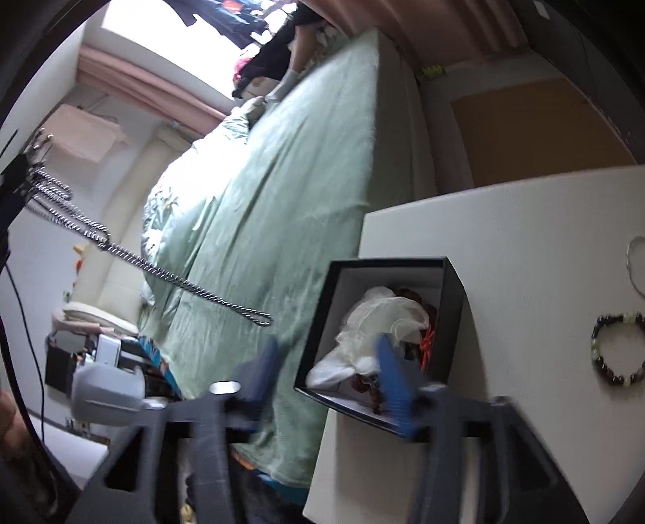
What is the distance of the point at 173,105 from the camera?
138.0cm

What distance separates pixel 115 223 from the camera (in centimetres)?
154.0

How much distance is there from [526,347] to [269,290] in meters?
0.339

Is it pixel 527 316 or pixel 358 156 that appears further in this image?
pixel 358 156

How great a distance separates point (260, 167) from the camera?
71.7cm

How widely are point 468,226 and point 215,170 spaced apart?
3.841ft

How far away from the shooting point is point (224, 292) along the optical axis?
491 mm

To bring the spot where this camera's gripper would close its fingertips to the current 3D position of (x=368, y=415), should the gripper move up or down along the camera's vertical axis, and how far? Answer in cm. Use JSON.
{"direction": "down", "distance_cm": 5.4}

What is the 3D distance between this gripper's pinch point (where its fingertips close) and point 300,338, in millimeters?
164

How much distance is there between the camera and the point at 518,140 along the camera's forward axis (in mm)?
576

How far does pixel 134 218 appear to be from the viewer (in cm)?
165.4

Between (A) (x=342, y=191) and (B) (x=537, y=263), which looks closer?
(B) (x=537, y=263)

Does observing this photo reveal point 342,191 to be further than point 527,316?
Yes

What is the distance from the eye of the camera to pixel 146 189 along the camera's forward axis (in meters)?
1.709

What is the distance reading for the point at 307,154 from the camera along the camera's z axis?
0.501 metres

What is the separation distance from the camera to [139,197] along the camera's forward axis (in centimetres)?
167.3

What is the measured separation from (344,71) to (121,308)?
2.210 meters

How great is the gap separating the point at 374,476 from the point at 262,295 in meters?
0.302

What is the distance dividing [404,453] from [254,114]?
1.709 m

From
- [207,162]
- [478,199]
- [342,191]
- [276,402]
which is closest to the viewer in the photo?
[478,199]

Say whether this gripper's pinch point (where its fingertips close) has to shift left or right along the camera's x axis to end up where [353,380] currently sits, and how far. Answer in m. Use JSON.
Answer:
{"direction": "right", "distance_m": 0.021}

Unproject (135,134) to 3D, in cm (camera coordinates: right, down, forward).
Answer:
(-178.3, -134.0, 152.6)

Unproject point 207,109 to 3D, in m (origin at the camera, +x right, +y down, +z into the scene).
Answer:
(-0.960, -1.362, 1.514)

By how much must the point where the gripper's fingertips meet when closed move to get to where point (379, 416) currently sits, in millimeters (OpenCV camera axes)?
(36, 59, 20)

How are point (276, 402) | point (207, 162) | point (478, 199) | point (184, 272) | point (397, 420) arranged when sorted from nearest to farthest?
1. point (397, 420)
2. point (478, 199)
3. point (276, 402)
4. point (184, 272)
5. point (207, 162)

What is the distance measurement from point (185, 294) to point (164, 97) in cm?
179.9

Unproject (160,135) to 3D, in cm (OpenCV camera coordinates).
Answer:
(-157.9, -135.9, 170.2)
